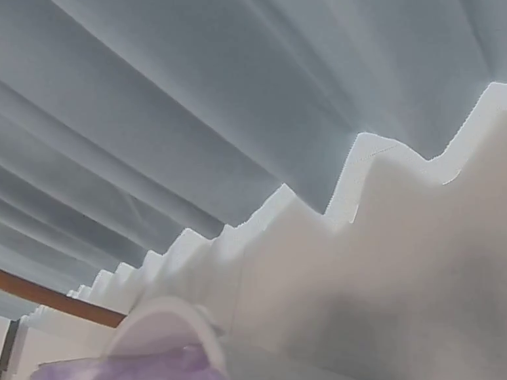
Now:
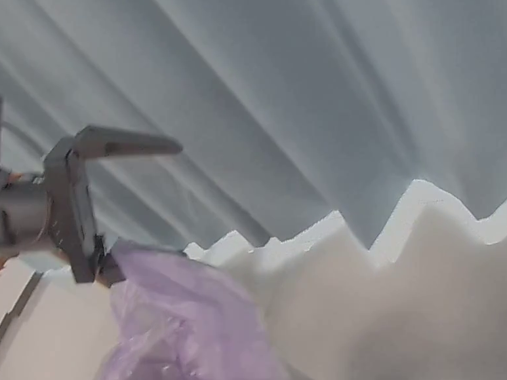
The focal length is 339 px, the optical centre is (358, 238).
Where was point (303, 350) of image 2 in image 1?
[279, 332]
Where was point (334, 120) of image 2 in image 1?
[259, 85]
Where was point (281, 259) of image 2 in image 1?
[239, 244]
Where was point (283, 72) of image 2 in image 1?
[194, 45]
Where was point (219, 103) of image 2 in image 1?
[140, 96]
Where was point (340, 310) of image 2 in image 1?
[307, 283]
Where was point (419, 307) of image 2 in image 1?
[386, 262]
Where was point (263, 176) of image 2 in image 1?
[202, 162]
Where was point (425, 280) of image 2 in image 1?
[387, 234]
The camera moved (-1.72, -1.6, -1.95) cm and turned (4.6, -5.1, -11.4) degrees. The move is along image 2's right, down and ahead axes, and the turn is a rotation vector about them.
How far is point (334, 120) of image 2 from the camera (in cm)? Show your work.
Same point in image 1: (259, 85)
Lens distortion: too large to triangulate
Depth ≈ 39.6 cm
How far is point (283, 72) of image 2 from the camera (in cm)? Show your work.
Same point in image 1: (194, 45)
Lens distortion: too large to triangulate
Depth ≈ 33.9 cm
